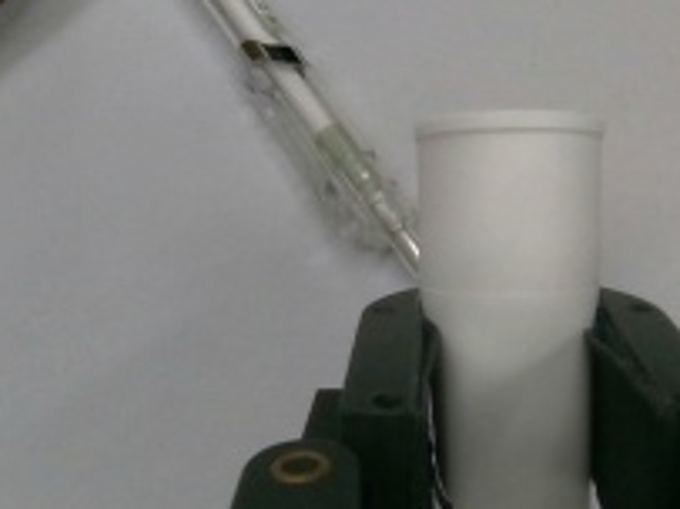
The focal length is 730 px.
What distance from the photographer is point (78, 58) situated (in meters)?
0.179

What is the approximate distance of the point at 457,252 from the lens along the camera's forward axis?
0.268ft

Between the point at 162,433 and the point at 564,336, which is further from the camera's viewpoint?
the point at 162,433

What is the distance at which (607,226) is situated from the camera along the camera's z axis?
0.155 meters

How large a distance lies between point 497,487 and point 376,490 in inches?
0.69

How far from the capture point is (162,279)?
0.160 meters

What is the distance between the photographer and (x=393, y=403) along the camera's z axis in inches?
2.77

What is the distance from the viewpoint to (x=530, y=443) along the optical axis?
7.9 cm

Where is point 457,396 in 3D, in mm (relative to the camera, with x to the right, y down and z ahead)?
(14, 17, 84)

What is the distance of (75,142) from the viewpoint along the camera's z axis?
6.77 inches

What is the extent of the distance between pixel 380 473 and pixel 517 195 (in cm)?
3.3

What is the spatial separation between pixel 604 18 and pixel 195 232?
0.355 feet

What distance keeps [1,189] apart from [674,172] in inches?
5.87

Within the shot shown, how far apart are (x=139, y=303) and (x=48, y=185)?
35mm

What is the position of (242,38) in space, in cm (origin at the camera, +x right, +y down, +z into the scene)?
(-2.1, -4.8, 16.9)

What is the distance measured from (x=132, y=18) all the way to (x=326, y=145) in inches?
2.38

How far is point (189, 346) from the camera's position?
15.4 cm

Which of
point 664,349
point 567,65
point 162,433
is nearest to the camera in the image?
point 664,349

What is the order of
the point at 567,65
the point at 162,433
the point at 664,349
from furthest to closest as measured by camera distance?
the point at 567,65
the point at 162,433
the point at 664,349

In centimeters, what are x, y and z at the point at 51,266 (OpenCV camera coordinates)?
(-6.0, 0.3, 16.3)

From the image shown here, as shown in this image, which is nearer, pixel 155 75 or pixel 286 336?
pixel 286 336

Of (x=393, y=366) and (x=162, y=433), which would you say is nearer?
(x=393, y=366)

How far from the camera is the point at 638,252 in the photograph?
15.3 centimetres
